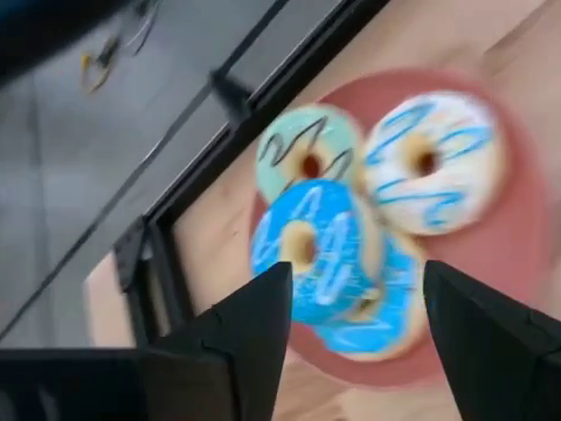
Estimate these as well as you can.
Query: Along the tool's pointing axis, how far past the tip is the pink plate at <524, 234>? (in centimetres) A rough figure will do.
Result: 9
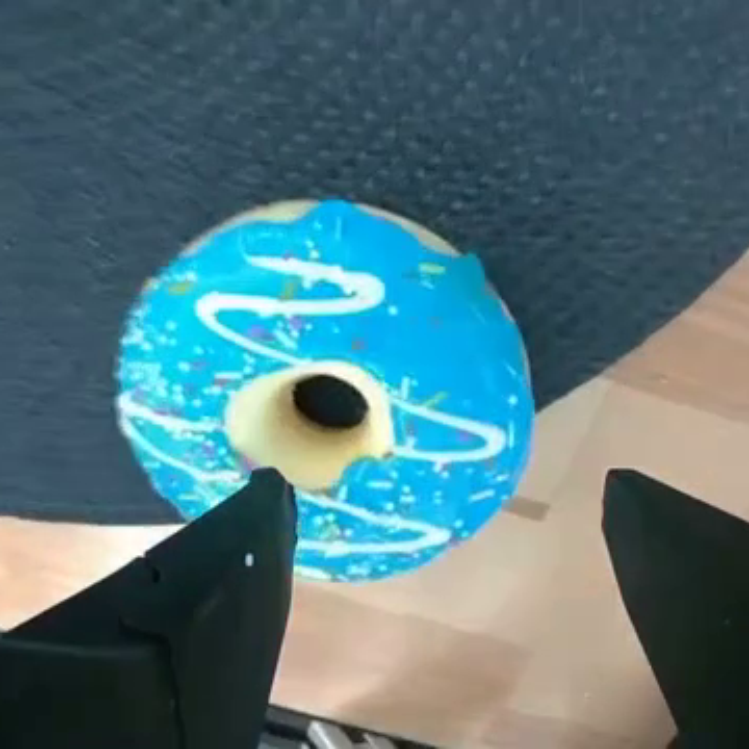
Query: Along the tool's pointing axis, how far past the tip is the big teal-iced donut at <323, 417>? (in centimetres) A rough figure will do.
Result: 3
